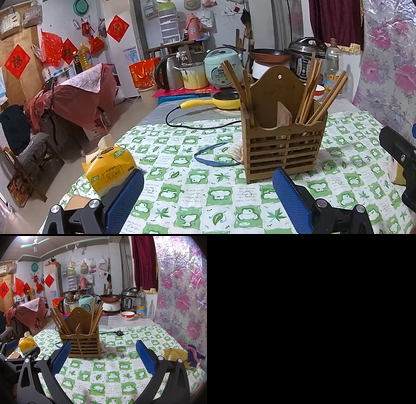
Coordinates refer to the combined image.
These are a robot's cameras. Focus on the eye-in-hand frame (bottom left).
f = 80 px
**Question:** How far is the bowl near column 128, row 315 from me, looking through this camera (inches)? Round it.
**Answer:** 25

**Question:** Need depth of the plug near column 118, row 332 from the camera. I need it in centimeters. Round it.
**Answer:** 45

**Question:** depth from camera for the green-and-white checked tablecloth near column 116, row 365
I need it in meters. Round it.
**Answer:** 0.25

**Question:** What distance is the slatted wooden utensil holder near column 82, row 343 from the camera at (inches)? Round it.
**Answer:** 11

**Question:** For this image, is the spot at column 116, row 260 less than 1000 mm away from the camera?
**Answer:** No

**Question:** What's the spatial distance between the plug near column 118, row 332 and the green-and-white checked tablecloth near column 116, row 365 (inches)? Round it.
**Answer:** 9

